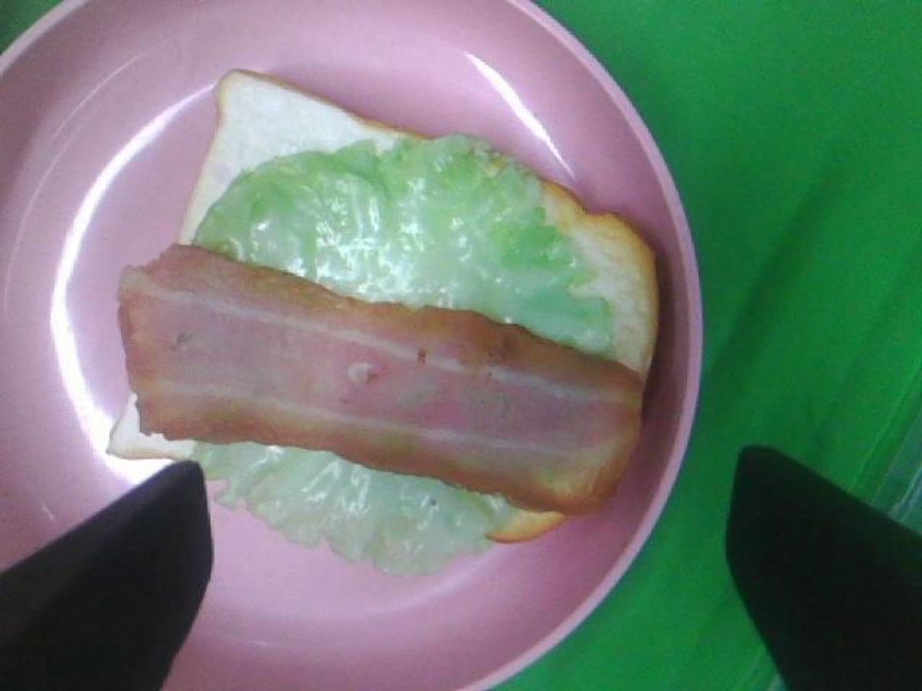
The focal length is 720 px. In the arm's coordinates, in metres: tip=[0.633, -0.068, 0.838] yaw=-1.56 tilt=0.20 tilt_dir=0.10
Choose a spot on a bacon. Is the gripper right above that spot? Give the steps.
Bacon: at (245, 353)
Where the gripper would land: (460, 404)
Error right in the image ≈ -0.054 m
Error up in the image ≈ 0.013 m
Image right, in the arm's axes = (cos(yaw), sin(yaw)) = (cos(-1.56), sin(-1.56)) = (0.011, -1.000)
Image up, in the arm's axes = (-sin(yaw), cos(yaw)) = (1.000, 0.011)
Move = error right × image right + error up × image up = -0.054 × (0.011, -1.000) + 0.013 × (1.000, 0.011) = (0.012, 0.054) m
Target = tip + move = (0.633, -0.068) + (0.012, 0.054) = (0.645, -0.014) m
Length of the move = √(0.012² + 0.054²) = 0.055 m
Lined up (within 0.02 m)? 0.055 ≥ 0.02, so no
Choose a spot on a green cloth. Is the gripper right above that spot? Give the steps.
Green cloth: at (780, 107)
Where the gripper would land: (460, 404)
Error right in the image ≈ 0.097 m
Error up in the image ≈ 0.080 m
Image right, in the arm's axes = (cos(yaw), sin(yaw)) = (cos(-1.56), sin(-1.56)) = (0.011, -1.000)
Image up, in the arm's axes = (-sin(yaw), cos(yaw)) = (1.000, 0.011)
Move = error right × image right + error up × image up = 0.097 × (0.011, -1.000) + 0.080 × (1.000, 0.011) = (0.081, -0.096) m
Target = tip + move = (0.633, -0.068) + (0.081, -0.096) = (0.714, -0.164) m
Length of the move = √(0.081² + (-0.096)²) = 0.126 m
Lined up (within 0.02 m)? 0.126 ≥ 0.02, so no
